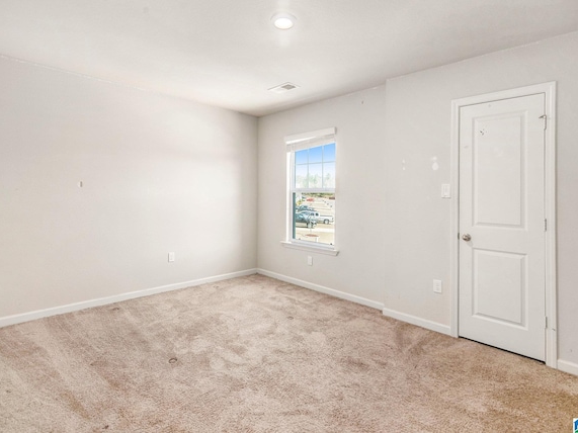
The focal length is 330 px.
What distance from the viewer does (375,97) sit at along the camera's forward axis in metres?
3.74

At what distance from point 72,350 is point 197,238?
7.09 ft

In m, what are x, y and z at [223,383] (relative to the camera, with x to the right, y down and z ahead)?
(-0.45, 1.13, 2.21)

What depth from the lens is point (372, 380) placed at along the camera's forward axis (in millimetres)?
2268

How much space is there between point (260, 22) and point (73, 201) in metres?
2.69

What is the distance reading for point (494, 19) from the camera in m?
2.30

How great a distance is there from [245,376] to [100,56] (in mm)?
3042

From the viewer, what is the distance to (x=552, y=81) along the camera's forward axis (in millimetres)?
2506

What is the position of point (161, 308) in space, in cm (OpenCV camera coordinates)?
(-144, 103, 368)

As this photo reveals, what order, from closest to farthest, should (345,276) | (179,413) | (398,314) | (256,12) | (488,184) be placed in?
(179,413), (256,12), (488,184), (398,314), (345,276)

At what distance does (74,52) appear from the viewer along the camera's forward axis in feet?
9.56

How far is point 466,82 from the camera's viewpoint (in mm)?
2941

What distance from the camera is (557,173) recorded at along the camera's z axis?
249 cm

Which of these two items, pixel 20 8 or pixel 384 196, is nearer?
pixel 20 8

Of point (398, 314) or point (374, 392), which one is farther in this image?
point (398, 314)

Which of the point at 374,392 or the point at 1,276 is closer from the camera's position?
the point at 374,392

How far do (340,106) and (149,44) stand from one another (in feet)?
7.46

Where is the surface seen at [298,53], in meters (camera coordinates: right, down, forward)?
(0.08, -1.43, 2.87)

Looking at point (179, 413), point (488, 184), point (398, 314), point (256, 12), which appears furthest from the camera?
point (398, 314)

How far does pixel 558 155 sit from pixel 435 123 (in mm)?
1000

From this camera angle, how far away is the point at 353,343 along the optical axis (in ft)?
9.38

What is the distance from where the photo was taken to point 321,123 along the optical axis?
14.2 ft

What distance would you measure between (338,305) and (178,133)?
3.01 meters
